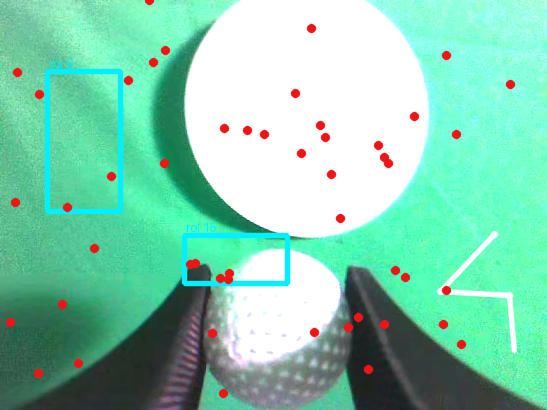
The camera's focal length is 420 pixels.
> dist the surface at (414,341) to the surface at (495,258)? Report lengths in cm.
16.9 cm.
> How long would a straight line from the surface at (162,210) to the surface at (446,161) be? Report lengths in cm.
15.5 cm.
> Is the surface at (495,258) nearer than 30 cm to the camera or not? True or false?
True.
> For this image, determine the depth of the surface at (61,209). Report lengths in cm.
23.7 cm.
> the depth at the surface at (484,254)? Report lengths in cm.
22.5 cm.
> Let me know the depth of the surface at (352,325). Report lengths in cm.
10.1 cm.
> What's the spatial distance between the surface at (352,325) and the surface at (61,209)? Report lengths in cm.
19.5 cm.
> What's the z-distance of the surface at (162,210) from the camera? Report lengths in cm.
23.4 cm.
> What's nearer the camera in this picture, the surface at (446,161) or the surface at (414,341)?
The surface at (414,341).
